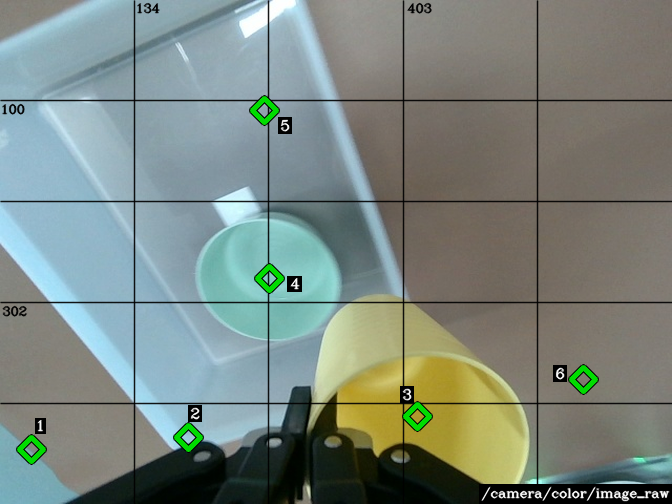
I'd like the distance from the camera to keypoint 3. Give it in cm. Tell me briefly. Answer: Around 19.9 centimetres.
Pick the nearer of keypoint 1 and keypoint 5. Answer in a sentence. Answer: Keypoint 5 is closer to the camera.
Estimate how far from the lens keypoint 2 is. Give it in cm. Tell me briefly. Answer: Somewhere near 36.4 centimetres.
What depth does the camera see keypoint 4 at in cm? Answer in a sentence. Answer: Keypoint 4 sits about 39.7 centimetres away.
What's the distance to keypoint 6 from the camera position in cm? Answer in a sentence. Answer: It's 46.0 centimetres away.
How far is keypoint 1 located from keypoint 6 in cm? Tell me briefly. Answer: 67.6 centimetres or so.
